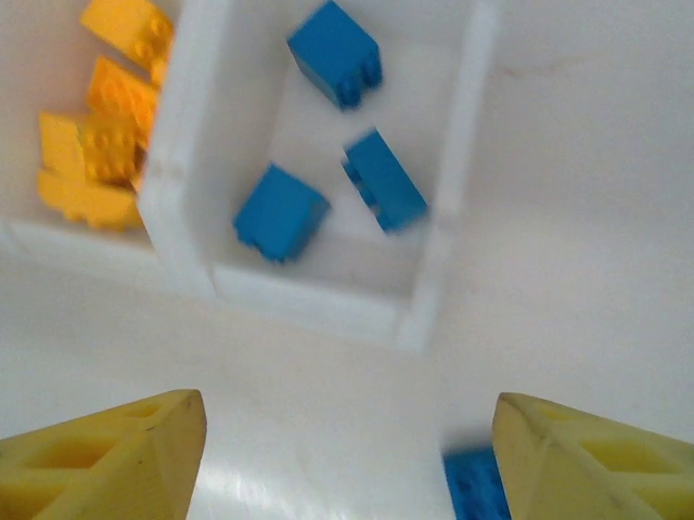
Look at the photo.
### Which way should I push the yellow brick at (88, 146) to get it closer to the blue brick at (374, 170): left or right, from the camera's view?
right

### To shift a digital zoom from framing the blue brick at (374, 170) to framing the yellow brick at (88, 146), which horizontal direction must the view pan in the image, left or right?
left

